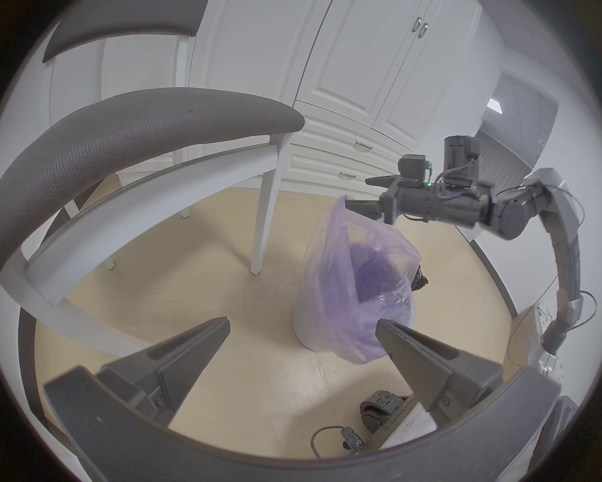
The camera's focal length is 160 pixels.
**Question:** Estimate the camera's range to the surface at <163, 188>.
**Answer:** ~0.103 m.

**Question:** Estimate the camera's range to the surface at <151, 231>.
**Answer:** ~0.461 m.

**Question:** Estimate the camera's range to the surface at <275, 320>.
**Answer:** ~0.420 m.

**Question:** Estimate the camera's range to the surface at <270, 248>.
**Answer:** ~0.586 m.

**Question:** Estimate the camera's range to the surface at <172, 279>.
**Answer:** ~0.393 m.

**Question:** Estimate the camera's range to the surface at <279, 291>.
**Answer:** ~0.483 m.

